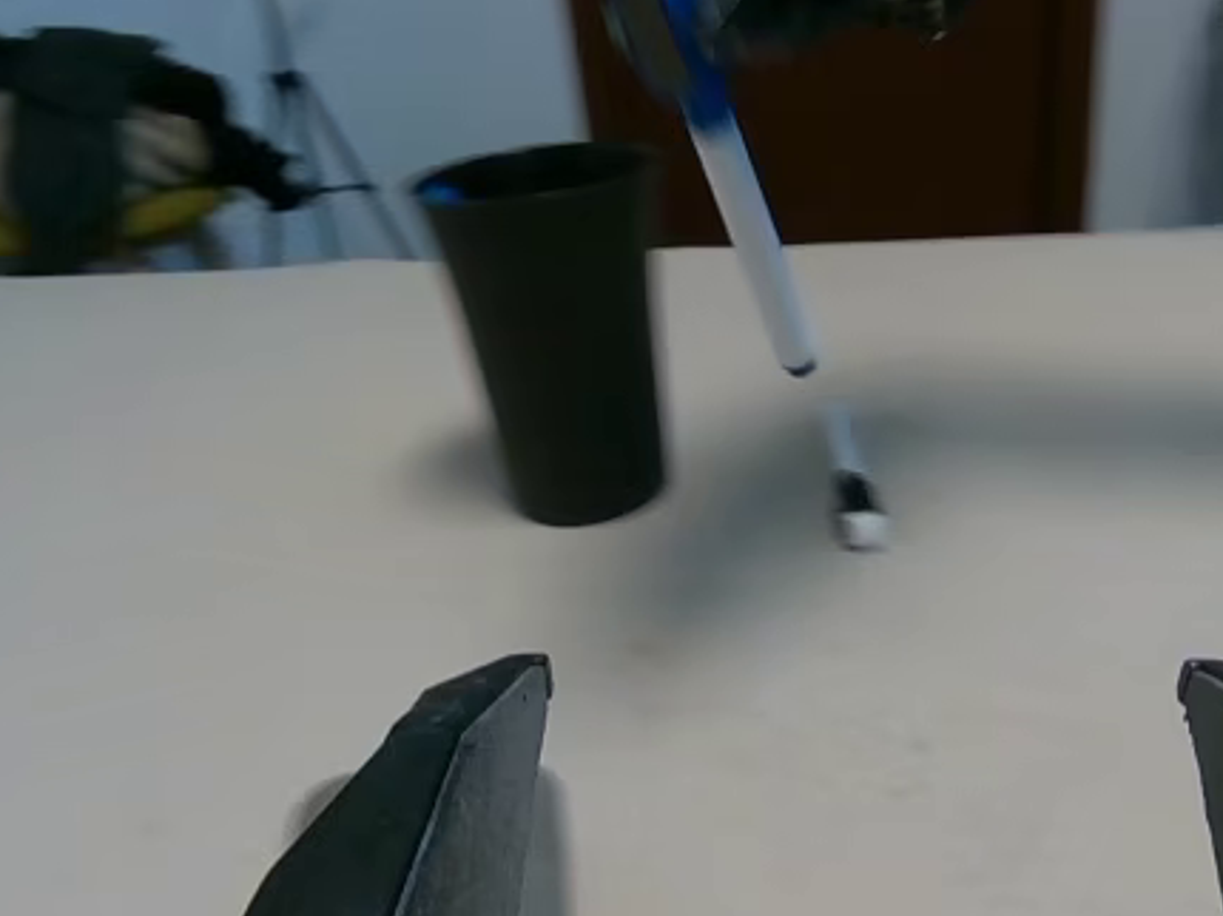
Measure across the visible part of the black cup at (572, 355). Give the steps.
Physical span ≈ 13.2 cm
Endpoints: (527, 150), (609, 519)
Span in the image = √((609 − 527)² + (519 − 150)²) = 378 px
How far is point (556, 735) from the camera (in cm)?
29.3
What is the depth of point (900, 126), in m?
1.886
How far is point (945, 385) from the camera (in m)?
0.460
